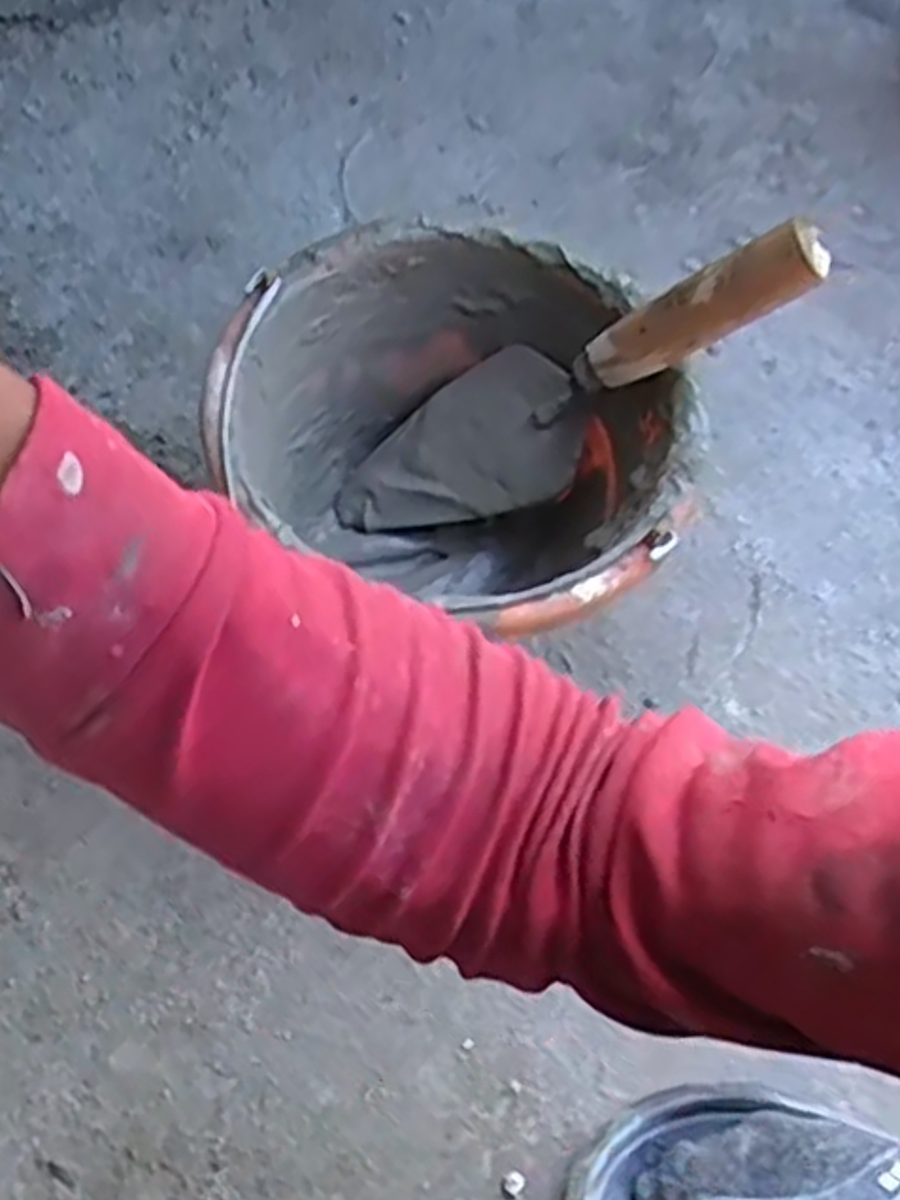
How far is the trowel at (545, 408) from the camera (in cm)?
63.0
